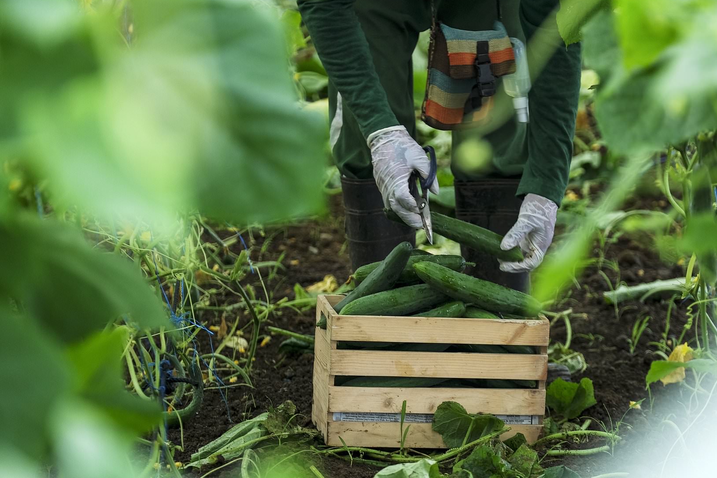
distance camera the black boot at column 493, row 217
Options: 262cm | 549cm
262cm
What's the depth to the point at column 196, row 37?
Options: 104cm | 162cm
104cm
How far off is the point at column 323, row 5 from whoever took this picture?
Options: 149cm | 98cm | 224cm
224cm
The white latex glove at column 398, row 171 is less than 100cm from camera, true?
Options: No | Yes
No
Less than 500cm from the camera: is that where the wooden crate at column 421, row 368 is?
Options: Yes | No
Yes
